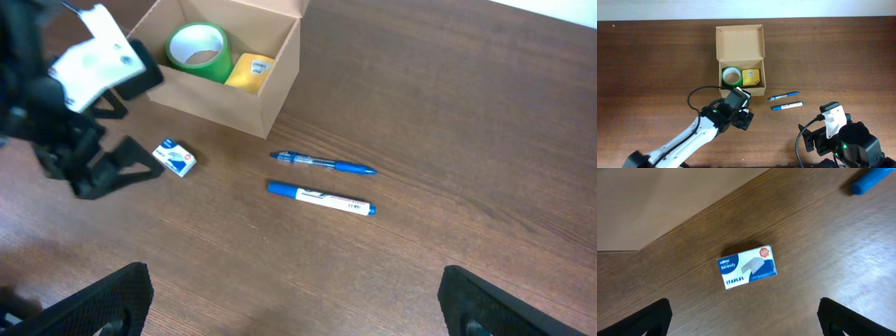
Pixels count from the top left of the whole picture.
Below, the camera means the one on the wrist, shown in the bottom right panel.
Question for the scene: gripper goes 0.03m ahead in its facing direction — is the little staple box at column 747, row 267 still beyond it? Yes.
